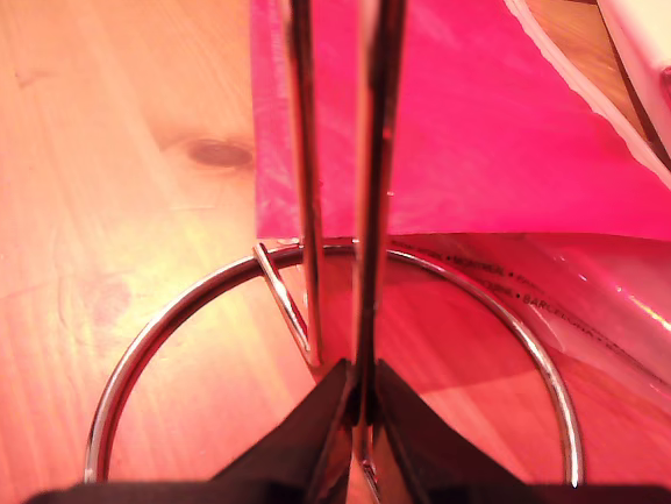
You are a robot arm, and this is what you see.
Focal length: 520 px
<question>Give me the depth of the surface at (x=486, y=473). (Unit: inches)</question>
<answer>3.1 inches.</answer>
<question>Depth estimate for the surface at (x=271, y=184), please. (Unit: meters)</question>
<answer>0.214 meters.</answer>
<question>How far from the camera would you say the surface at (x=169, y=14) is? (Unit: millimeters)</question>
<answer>319 millimeters.</answer>
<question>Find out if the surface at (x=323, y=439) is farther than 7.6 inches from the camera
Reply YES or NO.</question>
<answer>NO.</answer>
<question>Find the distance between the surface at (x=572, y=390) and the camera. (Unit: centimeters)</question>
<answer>15.7 centimeters.</answer>
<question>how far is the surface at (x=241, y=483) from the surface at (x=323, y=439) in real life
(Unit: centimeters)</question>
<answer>3.4 centimeters.</answer>
